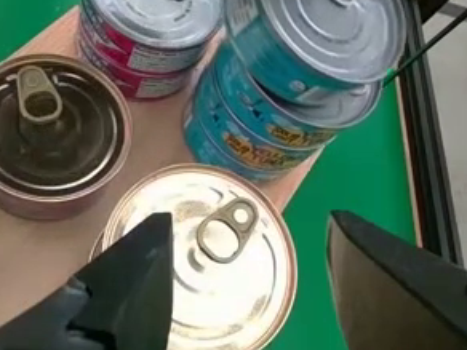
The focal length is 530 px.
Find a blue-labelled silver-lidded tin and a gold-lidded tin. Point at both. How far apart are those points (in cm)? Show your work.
Blue-labelled silver-lidded tin: at (314, 18), depth ~ 23.7 cm
Gold-lidded tin: at (43, 117), depth ~ 26.0 cm
Gap in the image plane ~ 13.6 cm
Depth gap = 26.0 - 23.7 = 2.3 cm
Straight-line distance = sqrt(gap in the image plane**2 + depth gap**2) = sqrt(13.6**2 + 2.3**2) = 13.8 cm
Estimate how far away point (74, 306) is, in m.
0.07
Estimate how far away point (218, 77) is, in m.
0.29
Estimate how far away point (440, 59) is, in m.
2.00
